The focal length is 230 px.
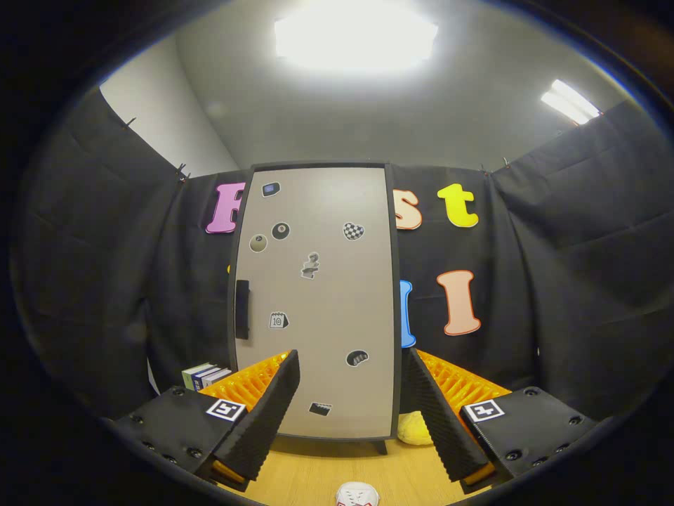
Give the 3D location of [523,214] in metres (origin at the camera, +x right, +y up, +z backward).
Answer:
(0.769, 0.197, -0.718)

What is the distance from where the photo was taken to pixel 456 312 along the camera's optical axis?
799mm

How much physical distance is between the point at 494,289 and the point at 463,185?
571 millimetres

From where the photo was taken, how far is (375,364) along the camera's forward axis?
1.351 ft

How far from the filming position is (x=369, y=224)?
489 millimetres

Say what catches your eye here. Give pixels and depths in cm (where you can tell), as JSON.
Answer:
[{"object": "wooden table", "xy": [326, 471]}, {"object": "dark handle", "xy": [242, 308], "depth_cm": 43.9}, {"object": "shoe cabinet", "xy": [319, 295], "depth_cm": 45.3}, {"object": "white shoe", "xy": [356, 495]}]

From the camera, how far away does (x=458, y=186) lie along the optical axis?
93.0 cm

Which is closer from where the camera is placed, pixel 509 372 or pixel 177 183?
pixel 509 372

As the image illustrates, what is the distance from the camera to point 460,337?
30.58 inches

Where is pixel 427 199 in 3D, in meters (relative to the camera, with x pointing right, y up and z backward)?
(0.402, 0.278, -0.951)

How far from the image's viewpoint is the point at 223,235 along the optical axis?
39.54 inches

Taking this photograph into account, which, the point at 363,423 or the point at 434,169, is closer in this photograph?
the point at 363,423

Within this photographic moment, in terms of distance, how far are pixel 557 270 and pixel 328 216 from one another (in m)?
0.864

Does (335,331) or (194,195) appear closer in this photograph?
(335,331)

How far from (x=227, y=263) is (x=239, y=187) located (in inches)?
17.88

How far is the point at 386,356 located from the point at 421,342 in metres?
0.477

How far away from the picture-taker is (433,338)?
31.32 inches

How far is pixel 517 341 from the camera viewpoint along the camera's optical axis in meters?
0.636
